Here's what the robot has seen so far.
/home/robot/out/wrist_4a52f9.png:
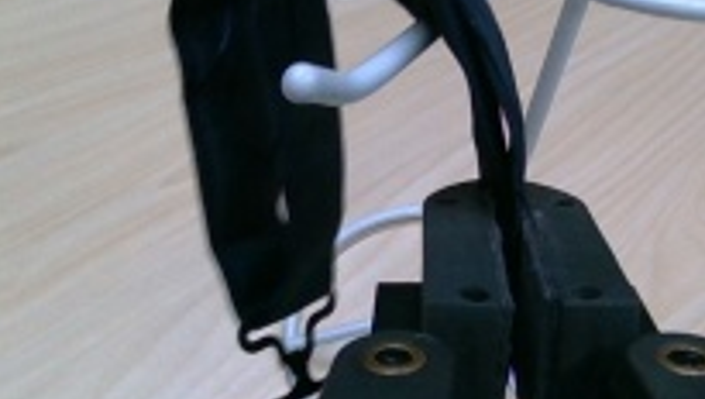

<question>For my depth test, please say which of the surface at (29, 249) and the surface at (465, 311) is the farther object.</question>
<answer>The surface at (29, 249), it's more distant.</answer>
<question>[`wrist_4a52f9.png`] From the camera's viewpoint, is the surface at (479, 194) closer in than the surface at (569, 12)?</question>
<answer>Yep</answer>
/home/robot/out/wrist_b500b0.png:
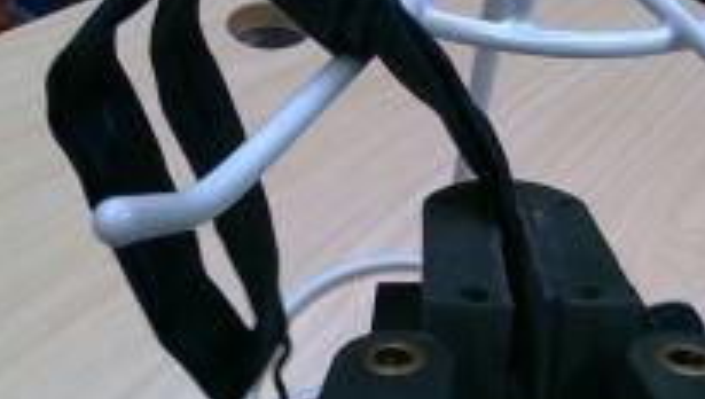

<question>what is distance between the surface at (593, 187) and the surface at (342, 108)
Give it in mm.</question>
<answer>Approximately 138 millimetres.</answer>
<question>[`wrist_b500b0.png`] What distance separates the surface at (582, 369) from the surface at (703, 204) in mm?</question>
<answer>About 325 millimetres, straight-line.</answer>
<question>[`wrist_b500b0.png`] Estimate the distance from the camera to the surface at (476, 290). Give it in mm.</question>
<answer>86 millimetres or so.</answer>
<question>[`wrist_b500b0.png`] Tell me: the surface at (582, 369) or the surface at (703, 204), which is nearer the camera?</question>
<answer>The surface at (582, 369), I think.</answer>
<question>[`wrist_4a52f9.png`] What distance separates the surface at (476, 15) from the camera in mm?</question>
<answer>Approximately 91 millimetres.</answer>
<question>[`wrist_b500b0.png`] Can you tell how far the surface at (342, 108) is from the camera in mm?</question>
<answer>Depth: 404 millimetres.</answer>
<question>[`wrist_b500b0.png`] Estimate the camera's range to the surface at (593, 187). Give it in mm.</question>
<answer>Its depth is about 370 millimetres.</answer>
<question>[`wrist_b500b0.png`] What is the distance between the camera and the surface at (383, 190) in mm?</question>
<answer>The depth is 362 millimetres.</answer>
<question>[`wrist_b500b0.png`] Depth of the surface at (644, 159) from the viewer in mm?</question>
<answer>It's roughly 386 millimetres from the lens.</answer>
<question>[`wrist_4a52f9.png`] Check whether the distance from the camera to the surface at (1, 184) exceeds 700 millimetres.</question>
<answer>Nope</answer>
